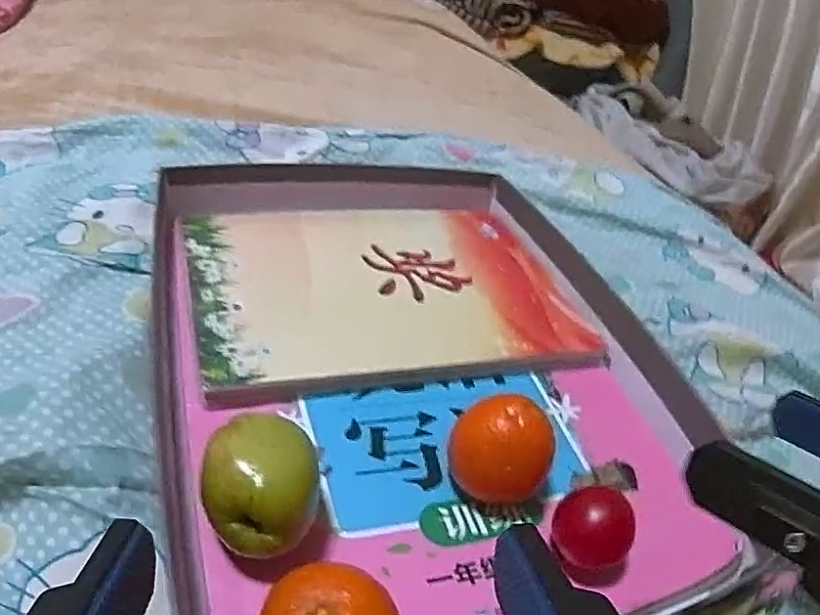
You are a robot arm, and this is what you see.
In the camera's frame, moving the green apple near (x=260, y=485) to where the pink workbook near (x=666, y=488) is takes 16.8 centimeters right, 1.7 centimeters down and 5.7 centimeters forward.
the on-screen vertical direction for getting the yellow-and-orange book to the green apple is down
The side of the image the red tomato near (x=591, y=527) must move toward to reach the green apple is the left.
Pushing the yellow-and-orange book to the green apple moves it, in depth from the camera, closer
